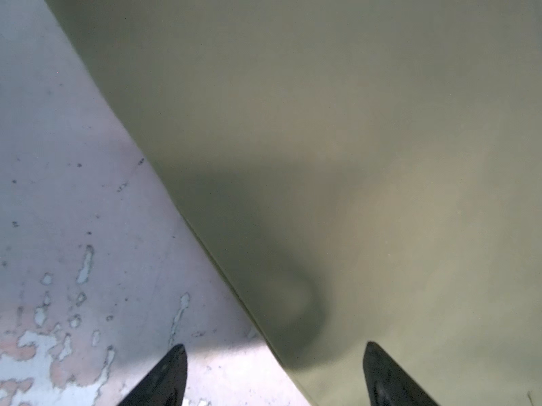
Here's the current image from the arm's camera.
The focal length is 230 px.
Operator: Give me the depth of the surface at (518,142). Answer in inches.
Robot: Approximately 5.0 in.
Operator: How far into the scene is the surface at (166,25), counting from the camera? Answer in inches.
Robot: I'd say 4.1 in.
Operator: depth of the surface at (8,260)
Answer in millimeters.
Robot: 98 mm from the camera.
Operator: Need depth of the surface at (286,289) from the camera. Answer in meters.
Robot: Somewhere near 0.115 m.
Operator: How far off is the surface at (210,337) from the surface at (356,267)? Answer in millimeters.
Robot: About 81 mm apart.
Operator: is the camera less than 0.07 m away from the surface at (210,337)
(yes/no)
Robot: No
